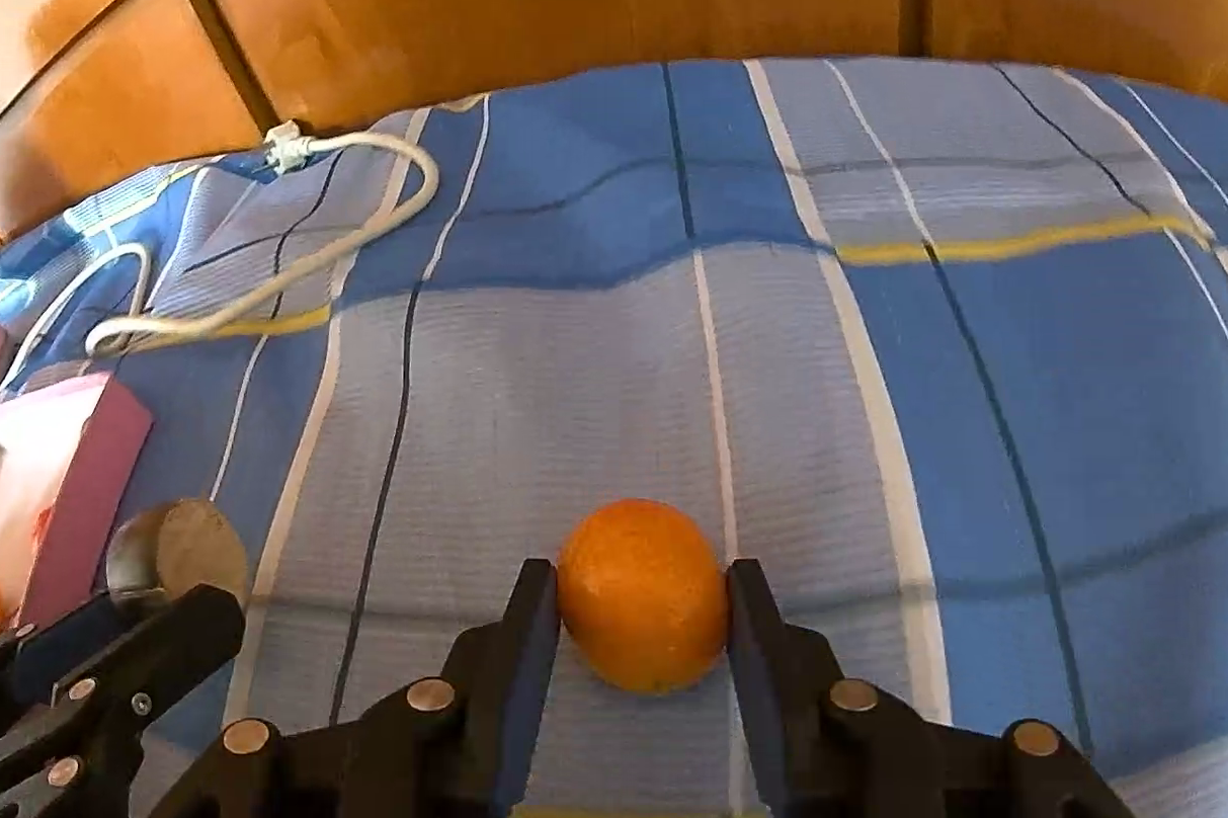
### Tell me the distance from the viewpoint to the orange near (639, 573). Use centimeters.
10.4

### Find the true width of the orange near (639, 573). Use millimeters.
30

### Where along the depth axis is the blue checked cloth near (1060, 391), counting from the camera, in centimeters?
13.9

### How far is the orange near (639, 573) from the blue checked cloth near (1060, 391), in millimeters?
123

